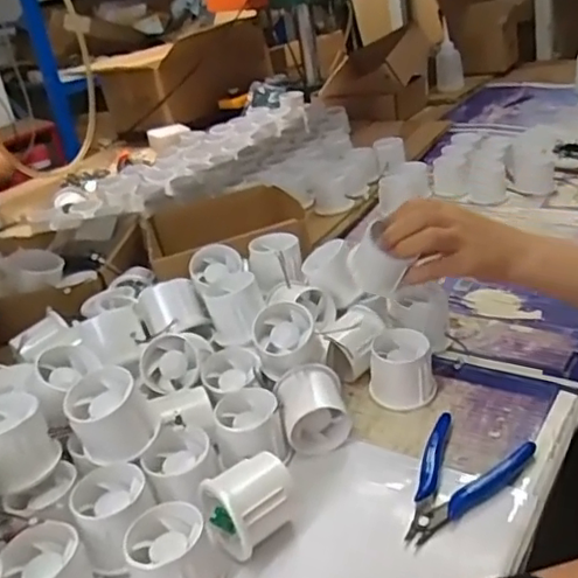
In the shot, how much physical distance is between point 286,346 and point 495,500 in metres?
0.20

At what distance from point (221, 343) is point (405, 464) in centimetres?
20.7

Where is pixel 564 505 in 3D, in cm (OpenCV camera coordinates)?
(38.5, 29.8, 93.7)

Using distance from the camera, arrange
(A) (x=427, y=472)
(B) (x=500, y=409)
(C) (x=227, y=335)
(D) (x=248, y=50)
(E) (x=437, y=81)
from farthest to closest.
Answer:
1. (D) (x=248, y=50)
2. (E) (x=437, y=81)
3. (C) (x=227, y=335)
4. (B) (x=500, y=409)
5. (A) (x=427, y=472)

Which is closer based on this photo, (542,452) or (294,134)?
(542,452)

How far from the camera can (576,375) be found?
586mm

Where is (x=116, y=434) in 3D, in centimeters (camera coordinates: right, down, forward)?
(-12.3, 10.3, 50.7)

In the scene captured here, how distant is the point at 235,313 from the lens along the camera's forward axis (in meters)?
0.62

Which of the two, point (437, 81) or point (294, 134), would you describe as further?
point (437, 81)

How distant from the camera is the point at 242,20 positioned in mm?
1680

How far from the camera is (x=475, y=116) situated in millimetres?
1369

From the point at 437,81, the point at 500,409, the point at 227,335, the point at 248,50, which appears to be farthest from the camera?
the point at 248,50

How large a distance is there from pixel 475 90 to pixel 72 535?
4.600 ft

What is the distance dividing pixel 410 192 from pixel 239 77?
0.97 m

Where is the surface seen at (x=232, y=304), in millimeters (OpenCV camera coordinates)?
(-49, 12, 619)

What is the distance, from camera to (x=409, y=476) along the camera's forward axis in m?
0.52

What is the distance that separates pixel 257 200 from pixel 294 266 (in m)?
0.29

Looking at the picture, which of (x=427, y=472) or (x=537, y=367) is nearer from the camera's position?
(x=427, y=472)

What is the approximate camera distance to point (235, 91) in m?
1.70

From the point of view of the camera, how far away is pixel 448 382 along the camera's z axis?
0.61 meters

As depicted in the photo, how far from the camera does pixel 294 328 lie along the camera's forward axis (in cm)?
57.0

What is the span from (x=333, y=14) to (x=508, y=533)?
4.778 ft

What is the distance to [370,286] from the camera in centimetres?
62.6
